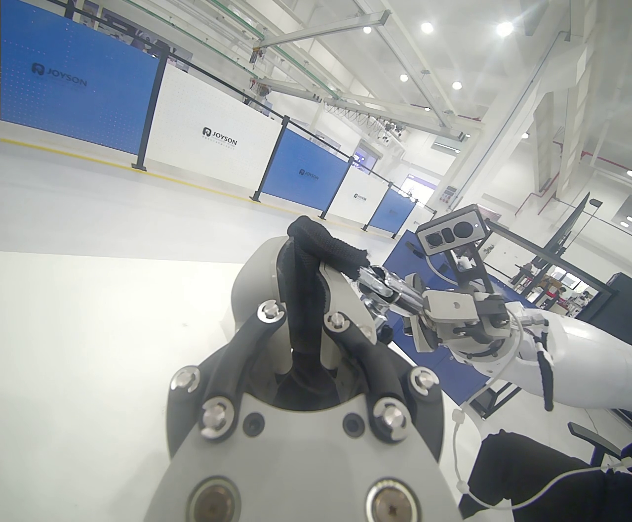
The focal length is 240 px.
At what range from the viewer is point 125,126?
91.87 inches

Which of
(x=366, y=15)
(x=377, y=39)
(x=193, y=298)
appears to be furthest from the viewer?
(x=377, y=39)

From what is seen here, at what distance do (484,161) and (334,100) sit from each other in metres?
4.005

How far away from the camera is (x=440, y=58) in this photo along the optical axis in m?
4.032

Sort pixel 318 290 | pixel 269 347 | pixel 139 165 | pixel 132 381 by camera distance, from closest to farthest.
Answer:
pixel 269 347 → pixel 318 290 → pixel 132 381 → pixel 139 165

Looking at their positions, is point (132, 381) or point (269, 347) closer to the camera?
point (269, 347)

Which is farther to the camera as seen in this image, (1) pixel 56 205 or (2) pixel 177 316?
(1) pixel 56 205

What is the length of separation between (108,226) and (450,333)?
2039mm

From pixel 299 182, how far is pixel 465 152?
3310 mm

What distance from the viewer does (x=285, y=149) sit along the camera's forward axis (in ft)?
11.254

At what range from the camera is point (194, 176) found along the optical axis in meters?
3.097

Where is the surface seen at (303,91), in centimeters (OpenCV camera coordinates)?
(-6.2, -438.3, 596.5)

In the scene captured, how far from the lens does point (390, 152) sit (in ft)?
20.894

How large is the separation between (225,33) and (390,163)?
16.350ft

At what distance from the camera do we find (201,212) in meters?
2.415

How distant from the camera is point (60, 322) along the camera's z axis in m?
0.284

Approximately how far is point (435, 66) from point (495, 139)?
5.870ft

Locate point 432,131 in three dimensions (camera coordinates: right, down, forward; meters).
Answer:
(2.811, -2.896, 5.113)

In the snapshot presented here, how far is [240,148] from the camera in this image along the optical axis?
312.4 cm

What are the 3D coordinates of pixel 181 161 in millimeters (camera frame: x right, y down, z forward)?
(-1518, -1223, 2829)

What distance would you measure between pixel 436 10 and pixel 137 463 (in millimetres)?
5425

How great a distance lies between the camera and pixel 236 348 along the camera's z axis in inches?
3.12

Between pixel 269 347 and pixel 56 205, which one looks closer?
pixel 269 347
